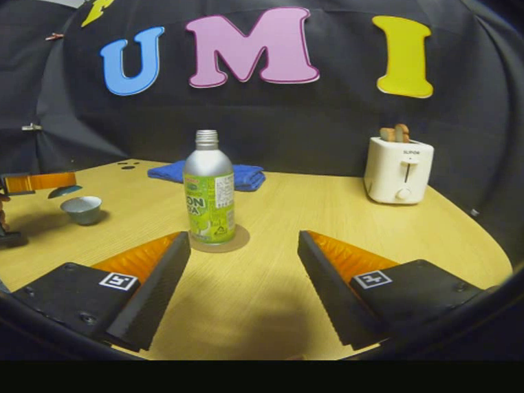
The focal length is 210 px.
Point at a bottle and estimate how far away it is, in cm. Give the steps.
Position in the image: (210, 190)
Edges: (183, 188), (233, 185)
Size in pixels = √((233 - 183)² + (188 - 185)²) = 50 px
Physical size ≈ 6.3 cm
Depth = focal length × physical size / size in pixels = 210 × 6.3 / 50 = 26.5 cm
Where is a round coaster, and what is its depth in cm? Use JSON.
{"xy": [240, 239], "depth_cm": 27.9}
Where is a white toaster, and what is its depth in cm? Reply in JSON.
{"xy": [397, 169], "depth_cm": 33.7}
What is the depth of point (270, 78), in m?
0.511
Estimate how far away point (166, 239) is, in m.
0.128
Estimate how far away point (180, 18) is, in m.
0.473
